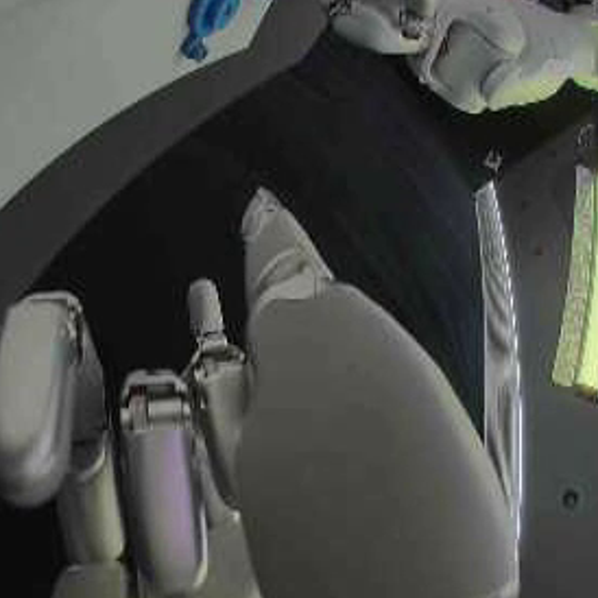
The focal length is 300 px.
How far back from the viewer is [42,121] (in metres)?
0.14

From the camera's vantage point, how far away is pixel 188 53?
0.24 m

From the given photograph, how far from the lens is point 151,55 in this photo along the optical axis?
0.20 metres

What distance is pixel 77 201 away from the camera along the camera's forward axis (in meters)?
0.25

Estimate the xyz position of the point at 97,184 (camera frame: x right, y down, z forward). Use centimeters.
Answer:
(-21.3, -10.4, 26.7)

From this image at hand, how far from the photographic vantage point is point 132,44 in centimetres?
17.2

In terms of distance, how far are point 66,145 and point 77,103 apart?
0.03 meters

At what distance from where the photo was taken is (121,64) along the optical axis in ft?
0.58

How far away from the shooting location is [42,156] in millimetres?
155

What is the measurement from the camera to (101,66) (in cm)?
15.9

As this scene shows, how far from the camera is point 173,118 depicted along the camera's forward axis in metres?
0.35

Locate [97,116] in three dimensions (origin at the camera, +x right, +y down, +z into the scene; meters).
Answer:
(-0.158, -0.122, 0.190)

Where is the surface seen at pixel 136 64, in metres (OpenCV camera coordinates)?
(-0.127, -0.156, 0.193)
